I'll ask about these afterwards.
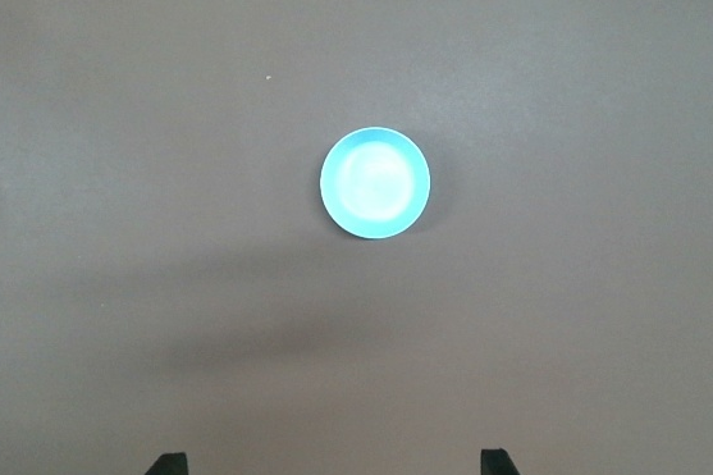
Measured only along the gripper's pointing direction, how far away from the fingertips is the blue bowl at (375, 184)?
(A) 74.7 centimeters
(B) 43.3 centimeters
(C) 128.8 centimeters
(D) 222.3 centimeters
(B)
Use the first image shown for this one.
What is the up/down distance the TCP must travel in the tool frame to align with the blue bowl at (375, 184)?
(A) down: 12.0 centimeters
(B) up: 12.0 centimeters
(B)
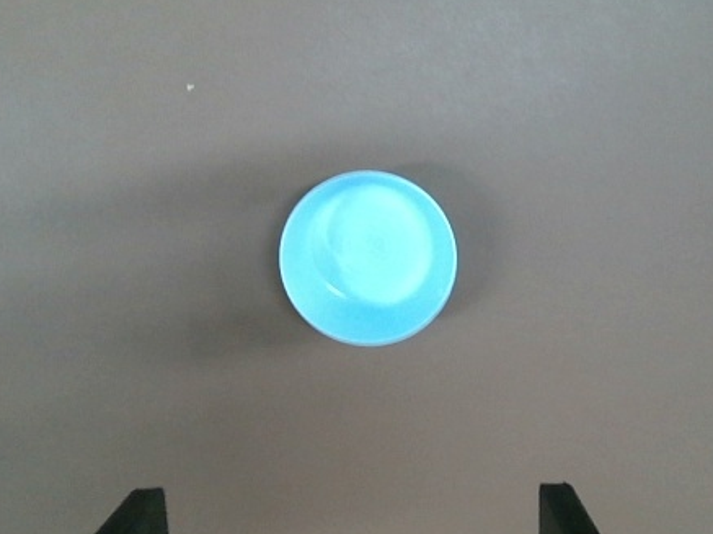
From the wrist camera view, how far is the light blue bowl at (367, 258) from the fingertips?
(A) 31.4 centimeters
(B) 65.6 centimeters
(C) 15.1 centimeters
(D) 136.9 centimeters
(A)
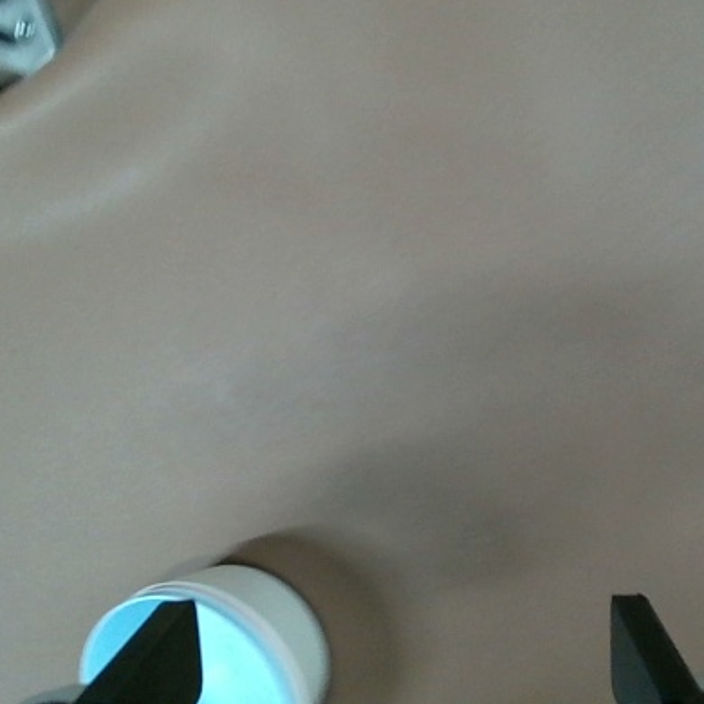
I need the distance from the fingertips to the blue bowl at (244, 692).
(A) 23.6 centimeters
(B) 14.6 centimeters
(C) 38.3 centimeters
(A)
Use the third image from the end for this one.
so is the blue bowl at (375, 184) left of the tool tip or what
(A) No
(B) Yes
(A)
